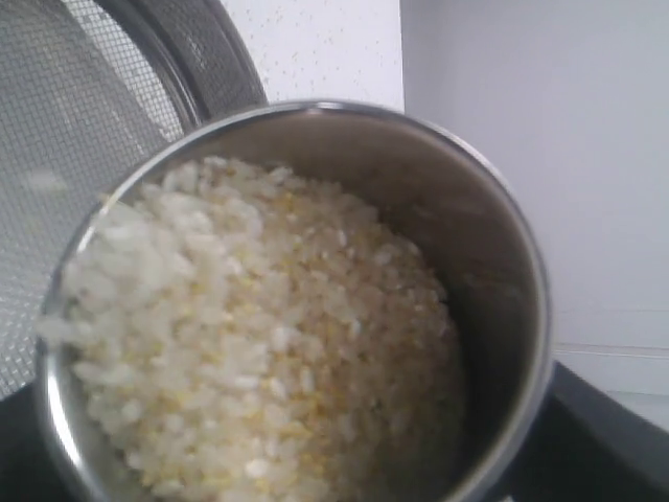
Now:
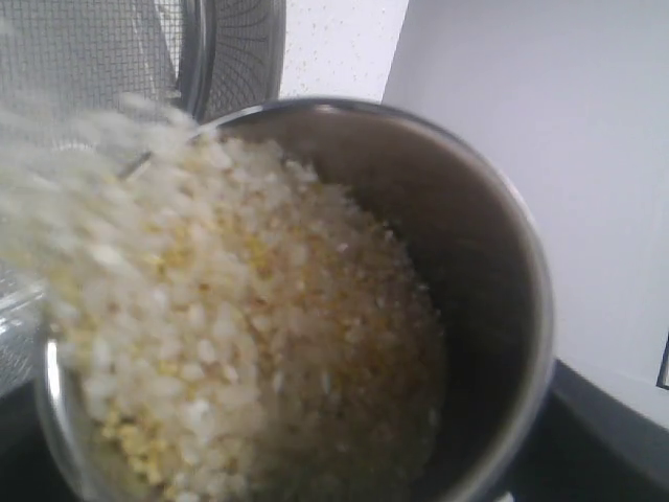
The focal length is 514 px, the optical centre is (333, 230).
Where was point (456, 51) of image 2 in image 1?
[469, 44]
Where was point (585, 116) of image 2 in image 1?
[624, 58]
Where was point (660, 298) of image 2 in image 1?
out of view
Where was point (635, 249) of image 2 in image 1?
out of view
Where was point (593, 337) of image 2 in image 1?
out of view
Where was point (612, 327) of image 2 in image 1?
out of view
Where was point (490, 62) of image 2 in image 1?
[506, 41]
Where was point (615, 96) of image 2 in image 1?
[647, 28]
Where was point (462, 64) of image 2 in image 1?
[479, 54]
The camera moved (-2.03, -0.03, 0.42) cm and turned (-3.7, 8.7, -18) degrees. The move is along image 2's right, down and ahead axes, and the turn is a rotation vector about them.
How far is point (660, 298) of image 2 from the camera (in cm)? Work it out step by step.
In image 1: out of view, so can't triangulate
Depth by eye ≈ 79.8 cm
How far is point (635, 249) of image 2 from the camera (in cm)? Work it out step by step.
In image 1: out of view, so can't triangulate
Depth by eye ≈ 82.0 cm
